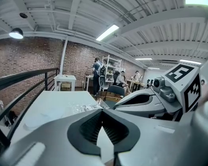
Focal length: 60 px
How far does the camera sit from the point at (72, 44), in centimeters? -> 242.6 centimeters
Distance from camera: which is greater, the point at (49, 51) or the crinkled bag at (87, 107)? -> The point at (49, 51)
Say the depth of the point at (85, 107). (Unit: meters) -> 0.488 meters
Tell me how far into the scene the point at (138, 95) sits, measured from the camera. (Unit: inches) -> 6.0 inches
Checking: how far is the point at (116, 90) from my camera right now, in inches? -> 55.4 inches
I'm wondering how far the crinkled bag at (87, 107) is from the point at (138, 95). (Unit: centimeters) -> 45.7 centimeters
